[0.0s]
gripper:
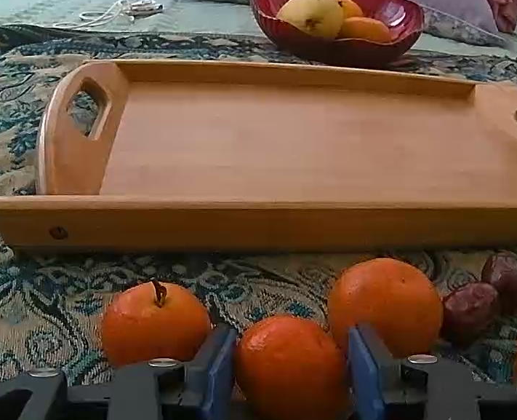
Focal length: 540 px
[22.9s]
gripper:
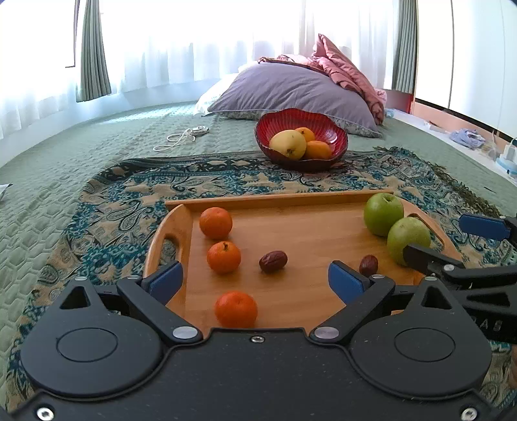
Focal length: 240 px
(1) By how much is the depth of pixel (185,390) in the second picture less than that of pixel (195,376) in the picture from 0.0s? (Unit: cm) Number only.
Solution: 6.6
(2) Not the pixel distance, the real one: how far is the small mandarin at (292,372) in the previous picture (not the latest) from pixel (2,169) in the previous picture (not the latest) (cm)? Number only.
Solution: 23.2
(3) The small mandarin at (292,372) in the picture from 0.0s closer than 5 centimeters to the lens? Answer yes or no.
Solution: no
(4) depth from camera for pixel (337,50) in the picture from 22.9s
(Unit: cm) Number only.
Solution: 94.6
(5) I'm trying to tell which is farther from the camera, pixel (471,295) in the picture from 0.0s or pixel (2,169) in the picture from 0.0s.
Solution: pixel (2,169) in the picture from 0.0s
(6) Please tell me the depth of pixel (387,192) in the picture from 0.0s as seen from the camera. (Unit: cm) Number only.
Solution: 28.1
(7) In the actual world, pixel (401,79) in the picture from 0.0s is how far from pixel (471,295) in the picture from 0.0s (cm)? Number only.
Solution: 30.3
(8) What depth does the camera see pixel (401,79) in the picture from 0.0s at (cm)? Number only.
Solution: 45.1
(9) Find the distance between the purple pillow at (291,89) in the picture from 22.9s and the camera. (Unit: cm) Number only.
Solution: 83.9
